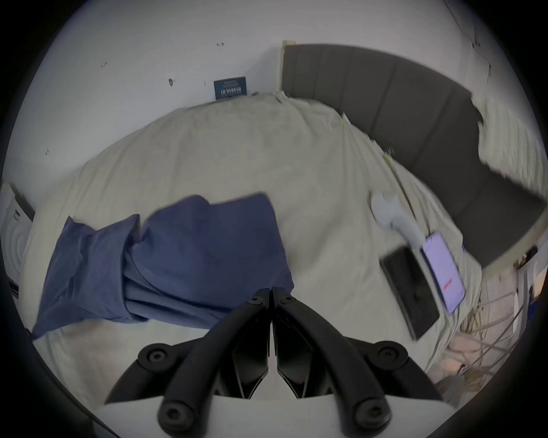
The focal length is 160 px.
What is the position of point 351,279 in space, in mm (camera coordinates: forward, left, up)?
(195, -105, -81)

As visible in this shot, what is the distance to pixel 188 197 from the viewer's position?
255 millimetres

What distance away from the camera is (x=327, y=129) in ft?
1.311

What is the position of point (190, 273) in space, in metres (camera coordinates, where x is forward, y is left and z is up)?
(0.186, 0.109, -0.071)

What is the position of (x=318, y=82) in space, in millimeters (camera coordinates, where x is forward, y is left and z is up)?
(458, -168, 520)

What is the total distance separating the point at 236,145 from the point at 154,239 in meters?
0.267

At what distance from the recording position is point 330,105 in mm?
460

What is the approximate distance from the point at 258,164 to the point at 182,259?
0.218 meters

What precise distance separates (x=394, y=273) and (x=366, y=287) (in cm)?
5.6

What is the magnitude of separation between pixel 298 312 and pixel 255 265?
133mm

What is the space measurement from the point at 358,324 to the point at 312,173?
26.0 cm

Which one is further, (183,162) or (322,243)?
(183,162)

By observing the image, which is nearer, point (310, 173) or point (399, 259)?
point (399, 259)

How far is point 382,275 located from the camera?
0.651 feet

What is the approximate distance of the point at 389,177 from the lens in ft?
0.947

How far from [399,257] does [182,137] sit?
600 mm

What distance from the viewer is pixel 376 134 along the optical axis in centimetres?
35.1

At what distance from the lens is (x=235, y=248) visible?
21.2 cm

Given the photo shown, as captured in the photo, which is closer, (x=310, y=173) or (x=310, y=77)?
(x=310, y=173)

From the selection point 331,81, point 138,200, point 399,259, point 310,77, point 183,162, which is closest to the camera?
point 399,259

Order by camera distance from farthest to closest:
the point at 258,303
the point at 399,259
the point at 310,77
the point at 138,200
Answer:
the point at 310,77 > the point at 138,200 > the point at 399,259 > the point at 258,303

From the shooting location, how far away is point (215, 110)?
53.3 cm

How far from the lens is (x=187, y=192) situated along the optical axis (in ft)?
0.876
